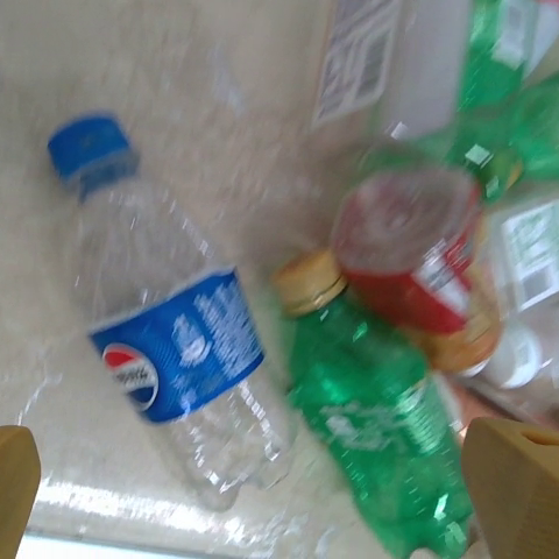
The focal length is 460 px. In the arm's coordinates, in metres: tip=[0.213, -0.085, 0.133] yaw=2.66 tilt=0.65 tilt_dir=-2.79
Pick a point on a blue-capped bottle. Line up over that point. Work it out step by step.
Blue-capped bottle: at (172, 334)
Going straight down, the gripper lands at: (148, 375)
Offset right in the picture ≈ 0.008 m
Offset up in the picture ≈ 0.014 m
Picture right, in the arm's axes = (cos(yaw), sin(yaw)) = (cos(2.66), sin(2.66)) = (-0.886, 0.463)
Picture up, in the arm's axes = (-sin(yaw), cos(yaw)) = (-0.463, -0.886)
Move = offset right × picture right + offset up × picture up = 0.008 × (-0.886, 0.463) + 0.014 × (-0.463, -0.886) = (-0.014, -0.009) m
Goal = tip + move = (0.213, -0.085) + (-0.014, -0.009) = (0.199, -0.094) m
Distance to move = √((-0.014)² + (-0.009)²) = 0.017 m
Lined up before the move (within 0.02 m)? 0.017 < 0.02, so yes
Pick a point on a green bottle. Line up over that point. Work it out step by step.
Green bottle: at (365, 395)
Going straight down, the gripper lands at: (148, 375)
Offset right in the picture ≈ 0.091 m
Offset up in the picture ≈ -0.014 m
Picture right, in the arm's axes = (cos(yaw), sin(yaw)) = (cos(2.66), sin(2.66)) = (-0.886, 0.463)
Picture up, in the arm's axes = (-sin(yaw), cos(yaw)) = (-0.463, -0.886)
Move = offset right × picture right + offset up × picture up = 0.091 × (-0.886, 0.463) + (-0.014) × (-0.463, -0.886) = (-0.074, 0.055) m
Goal = tip + move = (0.213, -0.085) + (-0.074, 0.055) = (0.139, -0.030) m
Distance to move = √((-0.074)² + 0.055²) = 0.092 m
Lined up before the move (within 0.02 m)? 0.092 ≥ 0.02, so no
